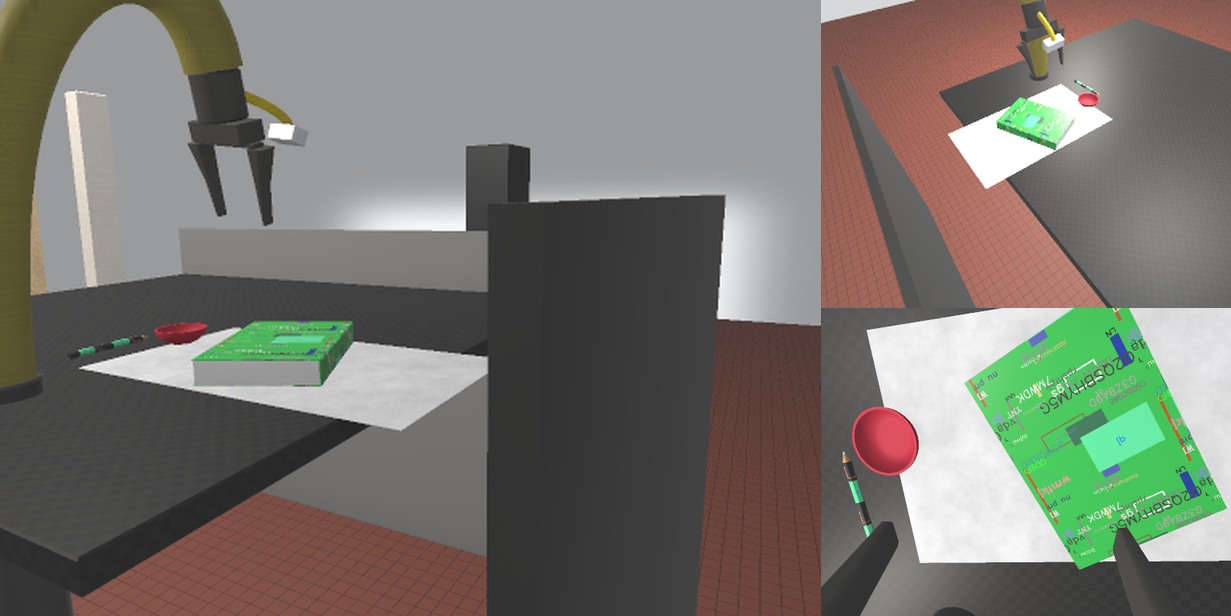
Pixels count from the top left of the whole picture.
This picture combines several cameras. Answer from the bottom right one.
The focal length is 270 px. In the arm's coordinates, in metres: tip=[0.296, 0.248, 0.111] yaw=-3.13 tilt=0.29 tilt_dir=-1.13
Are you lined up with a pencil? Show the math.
Pencil: at (857, 494)
Spot straight below the gripper: (1039, 451)
Offset right in the image ≈ -0.243 m
Offset up in the image ≈ -0.076 m
Image right, in the arm's axes = (cos(yaw), sin(yaw)) = (cos(-3.13), sin(-3.13)) = (-1.000, -0.012)
Image up, in the arm's axes = (-sin(yaw), cos(yaw)) = (0.012, -1.000)
Move = offset right × image right + offset up × image up = -0.243 × (-1.000, -0.012) + (-0.076) × (0.012, -1.000) = (0.242, 0.079) m
Target = tip + move = (0.296, 0.248) + (0.242, 0.079) = (0.538, 0.327) m
Length of the move = √(0.242² + 0.079²) = 0.255 m
Lined up (within 0.02 m)? 0.255 ≥ 0.02, so no
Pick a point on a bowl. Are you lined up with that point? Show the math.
Bowl: at (885, 440)
Spot straight below the gripper: (1039, 451)
Offset right in the image ≈ -0.196 m
Offset up in the image ≈ -0.003 m
Image right, in the arm's axes = (cos(yaw), sin(yaw)) = (cos(-3.13), sin(-3.13)) = (-1.000, -0.012)
Image up, in the arm's axes = (-sin(yaw), cos(yaw)) = (0.012, -1.000)
Move = offset right × image right + offset up × image up = -0.196 × (-1.000, -0.012) + (-0.003) × (0.012, -1.000) = (0.196, 0.005) m
Target = tip + move = (0.296, 0.248) + (0.196, 0.005) = (0.492, 0.253) m
Length of the move = √(0.196² + 0.005²) = 0.196 m
Lined up (within 0.02 m)? 0.196 ≥ 0.02, so no
